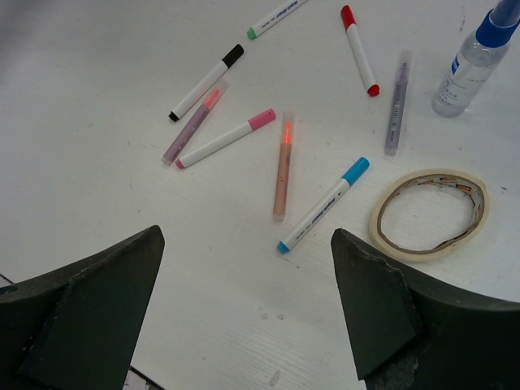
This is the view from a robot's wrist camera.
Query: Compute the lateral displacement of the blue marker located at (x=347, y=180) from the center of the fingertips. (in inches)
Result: It's 3.5 inches to the right.
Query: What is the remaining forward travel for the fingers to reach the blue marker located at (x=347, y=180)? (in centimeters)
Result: Estimated 12.8 centimeters.
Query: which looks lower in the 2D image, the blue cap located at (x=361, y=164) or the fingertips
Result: The fingertips are lower in the 2D image.
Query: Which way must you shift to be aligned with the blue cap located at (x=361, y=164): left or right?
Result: I'm going with right.
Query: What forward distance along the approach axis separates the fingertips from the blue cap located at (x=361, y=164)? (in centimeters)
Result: That'd be 14.1 centimeters.
